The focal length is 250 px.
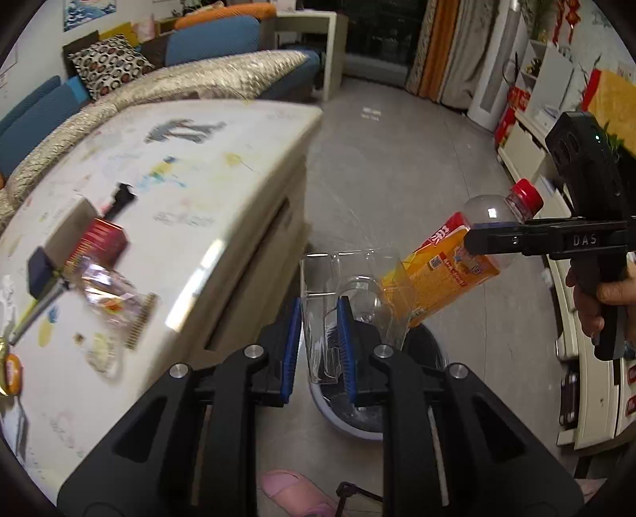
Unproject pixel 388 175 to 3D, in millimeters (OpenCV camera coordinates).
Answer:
(321, -342, 1077)

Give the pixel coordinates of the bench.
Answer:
(191, 207)

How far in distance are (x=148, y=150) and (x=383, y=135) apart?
4.389 ft

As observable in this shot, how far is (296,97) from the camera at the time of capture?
49.75 inches

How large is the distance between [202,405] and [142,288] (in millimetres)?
178

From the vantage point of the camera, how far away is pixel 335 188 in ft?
3.21

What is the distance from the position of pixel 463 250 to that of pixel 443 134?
181.1cm

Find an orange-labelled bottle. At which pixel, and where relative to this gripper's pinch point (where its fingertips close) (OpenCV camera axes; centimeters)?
(453, 267), offset (10.3, -2.1, 3.8)

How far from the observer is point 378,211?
0.92m

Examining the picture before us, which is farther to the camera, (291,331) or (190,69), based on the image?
(190,69)

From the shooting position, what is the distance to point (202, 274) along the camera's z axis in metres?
0.20

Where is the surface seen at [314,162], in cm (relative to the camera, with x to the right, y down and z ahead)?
(-2.7, -39.7, 108.4)

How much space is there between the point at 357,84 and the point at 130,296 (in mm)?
2668

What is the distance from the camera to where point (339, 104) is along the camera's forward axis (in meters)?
1.62

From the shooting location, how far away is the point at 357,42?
272.0cm

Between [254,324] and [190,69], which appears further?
[190,69]

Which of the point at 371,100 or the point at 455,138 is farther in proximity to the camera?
the point at 371,100

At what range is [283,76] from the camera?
937 millimetres

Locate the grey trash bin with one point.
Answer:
[358, 418]

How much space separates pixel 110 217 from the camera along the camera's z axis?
22.6 cm

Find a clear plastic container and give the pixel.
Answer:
[355, 301]
